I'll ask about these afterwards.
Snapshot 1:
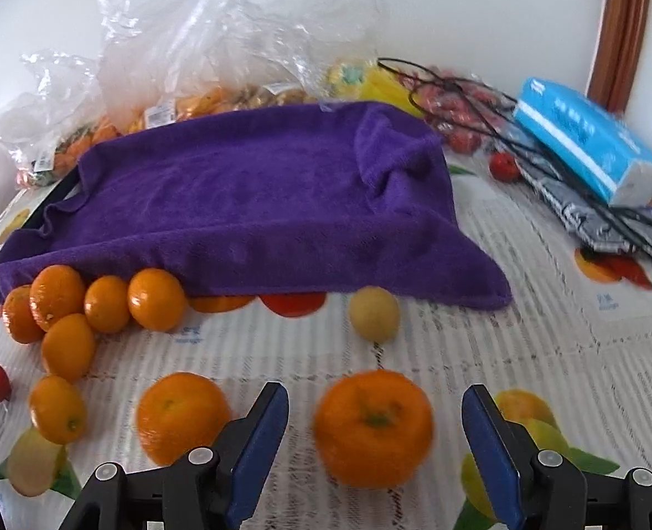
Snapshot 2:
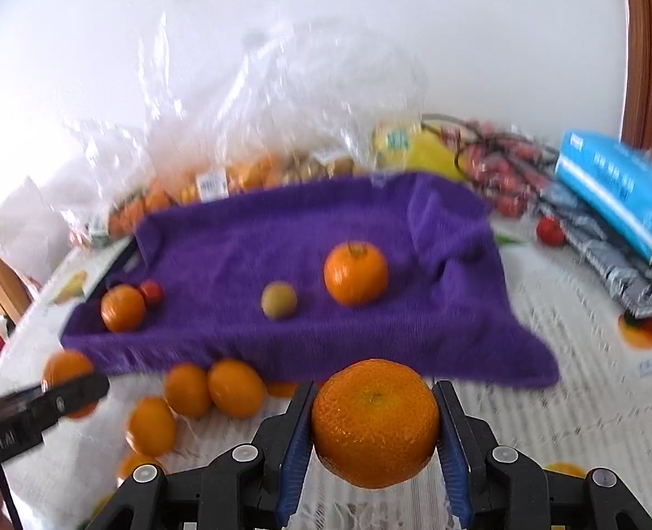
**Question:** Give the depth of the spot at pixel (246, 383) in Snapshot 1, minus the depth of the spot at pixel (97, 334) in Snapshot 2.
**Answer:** -119 millimetres.

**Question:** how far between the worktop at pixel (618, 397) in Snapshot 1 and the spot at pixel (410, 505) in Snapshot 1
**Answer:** 123 millimetres.

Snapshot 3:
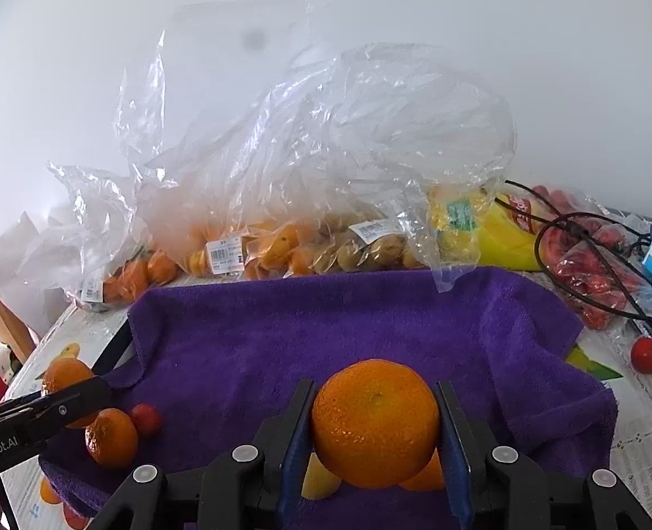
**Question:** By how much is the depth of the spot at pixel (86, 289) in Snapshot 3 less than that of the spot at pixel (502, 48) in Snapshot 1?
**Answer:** 53 millimetres.

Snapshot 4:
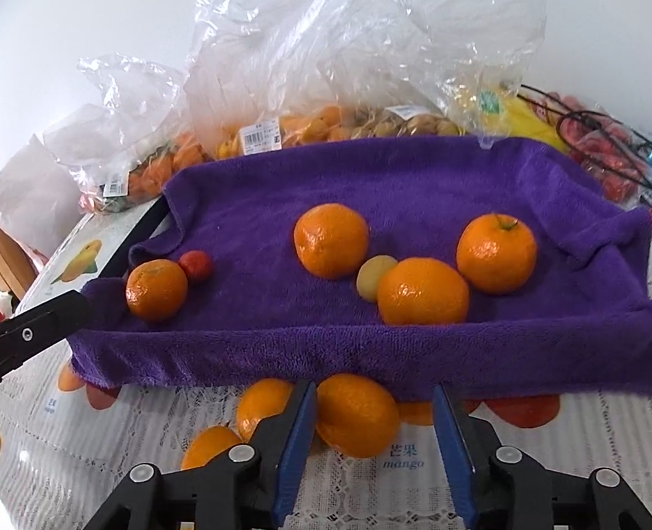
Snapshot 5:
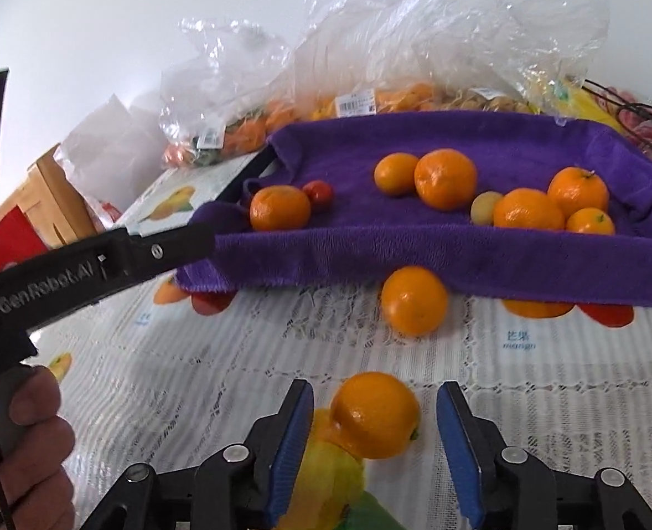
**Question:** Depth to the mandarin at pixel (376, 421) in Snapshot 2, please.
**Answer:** 86 millimetres.

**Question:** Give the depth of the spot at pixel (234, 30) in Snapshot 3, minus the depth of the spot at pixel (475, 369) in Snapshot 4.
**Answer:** 148 millimetres.

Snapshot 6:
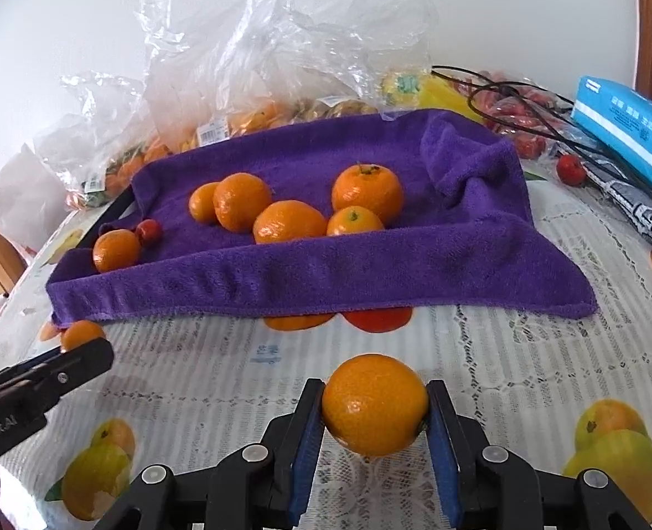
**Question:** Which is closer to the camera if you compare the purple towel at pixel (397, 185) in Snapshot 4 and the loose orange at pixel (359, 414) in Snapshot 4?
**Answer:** The loose orange.

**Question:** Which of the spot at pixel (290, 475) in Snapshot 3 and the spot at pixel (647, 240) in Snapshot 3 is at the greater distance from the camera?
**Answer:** The spot at pixel (647, 240) in Snapshot 3.

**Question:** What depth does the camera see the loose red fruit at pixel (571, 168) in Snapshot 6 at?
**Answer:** 224 millimetres.

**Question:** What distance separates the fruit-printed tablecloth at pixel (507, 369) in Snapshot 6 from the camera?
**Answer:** 130 millimetres.

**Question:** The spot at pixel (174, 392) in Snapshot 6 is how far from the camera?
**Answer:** 159 millimetres.

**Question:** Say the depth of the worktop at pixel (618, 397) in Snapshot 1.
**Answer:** 116 millimetres.

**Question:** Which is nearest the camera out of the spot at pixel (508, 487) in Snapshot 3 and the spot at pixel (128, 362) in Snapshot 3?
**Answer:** The spot at pixel (508, 487) in Snapshot 3.

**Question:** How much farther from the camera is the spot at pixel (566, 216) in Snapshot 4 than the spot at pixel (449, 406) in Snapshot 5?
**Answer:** 82 millimetres.

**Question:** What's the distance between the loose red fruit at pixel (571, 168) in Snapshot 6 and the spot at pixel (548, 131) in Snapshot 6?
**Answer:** 53 millimetres.

